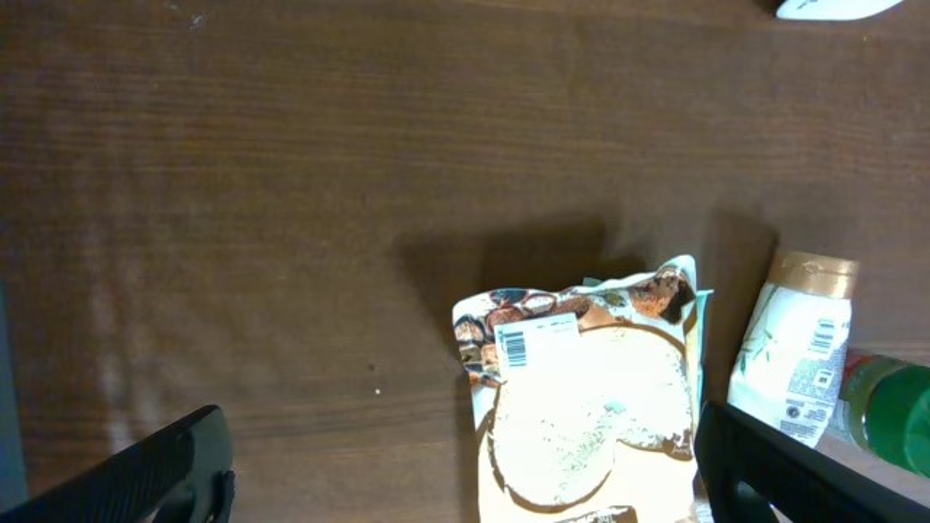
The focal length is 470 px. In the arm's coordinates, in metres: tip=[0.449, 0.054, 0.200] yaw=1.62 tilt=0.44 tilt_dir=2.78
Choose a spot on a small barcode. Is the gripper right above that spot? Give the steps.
Small barcode: pixel (515, 342)
Where the gripper would land: (405, 296)
Gap right in the picture ≈ 0.063 m
Gap up in the picture ≈ -0.023 m
Picture right, in the arm's axes = (cos(yaw), sin(yaw)) = (cos(1.62), sin(1.62)) = (-0.049, 0.999)
Picture up, in the arm's axes = (-sin(yaw), cos(yaw)) = (-0.999, -0.049)
Move = gap right * picture right + gap up * picture up = 0.063 * (-0.049, 0.999) + (-0.023) * (-0.999, -0.049) = (0.020, 0.064) m
Goal = tip + move = (0.449, 0.054) + (0.020, 0.064) = (0.469, 0.118) m
Length of the move = sqrt(0.020^2 + 0.064^2) = 0.067 m
Lined up (within 0.02 m)? 0.067 >= 0.02, so no
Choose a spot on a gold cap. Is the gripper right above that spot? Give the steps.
Gold cap: pixel (818, 275)
Where the gripper would land: (405, 296)
Gap right in the picture ≈ 0.264 m
Gap up in the picture ≈ 0.016 m
Picture right, in the arm's axes = (cos(yaw), sin(yaw)) = (cos(1.62), sin(1.62)) = (-0.049, 0.999)
Picture up, in the arm's axes = (-sin(yaw), cos(yaw)) = (-0.999, -0.049)
Move = gap right * picture right + gap up * picture up = 0.264 * (-0.049, 0.999) + 0.016 * (-0.999, -0.049) = (-0.029, 0.263) m
Goal = tip + move = (0.449, 0.054) + (-0.029, 0.263) = (0.420, 0.317) m
Length of the move = sqrt((-0.029)^2 + 0.263^2) = 0.265 m
Lined up (within 0.02 m)? 0.265 >= 0.02, so no
